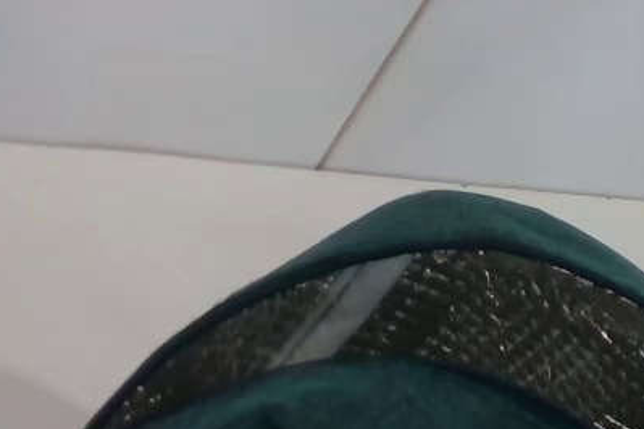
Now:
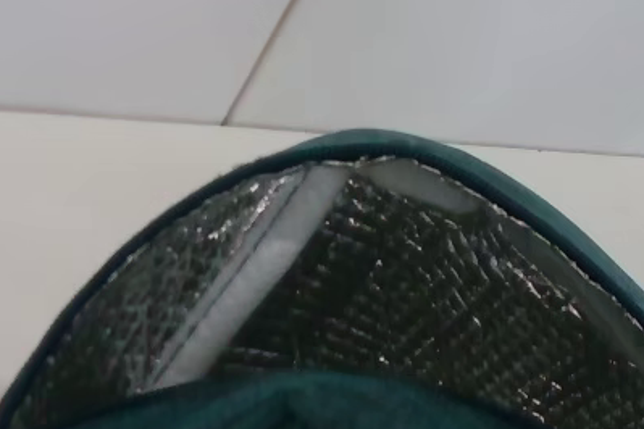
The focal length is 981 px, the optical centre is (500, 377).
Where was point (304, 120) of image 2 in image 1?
[395, 165]
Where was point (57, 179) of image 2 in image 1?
[171, 216]
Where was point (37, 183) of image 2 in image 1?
[154, 218]
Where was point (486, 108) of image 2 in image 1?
[562, 158]
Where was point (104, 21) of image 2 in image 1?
[222, 73]
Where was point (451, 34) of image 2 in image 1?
[534, 89]
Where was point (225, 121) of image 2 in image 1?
[319, 165]
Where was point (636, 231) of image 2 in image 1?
out of view
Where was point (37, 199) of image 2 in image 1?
[154, 233]
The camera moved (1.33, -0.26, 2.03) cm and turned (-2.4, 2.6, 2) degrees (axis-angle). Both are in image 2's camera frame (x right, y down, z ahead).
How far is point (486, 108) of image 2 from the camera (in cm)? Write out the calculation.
In image 1: (562, 158)
Lens distortion: small
With the camera's turn undone = (562, 158) rotated by (2.4, -2.6, -2) degrees = (509, 114)
Parallax in x = 509 - 486 = 23 px
Pixels from centre = 509 - 500 = 9 px
Depth = (focal length · move right - pixels from centre · move ahead) / parallax = (981 · 1.33 - 9 · 2.03) / 23 = (1304.73 - 18.27) / 23 = 1286.46 / 23 = 55.9 cm
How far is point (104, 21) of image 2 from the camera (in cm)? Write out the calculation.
In image 1: (222, 73)
Lens distortion: small
With the camera's turn undone = (222, 73) rotated by (2.4, -2.6, -2) degrees = (157, 34)
Parallax in x = 157 - 104 = 53 px
Pixels from centre = 157 - 500 = -343 px
Depth = (focal length · move right - pixels from centre · move ahead) / parallax = (981 · 1.33 - (-343) · 2.03) / 53 = (1304.73 - (-696.29)) / 53 = 2001.02 / 53 = 37.8 cm
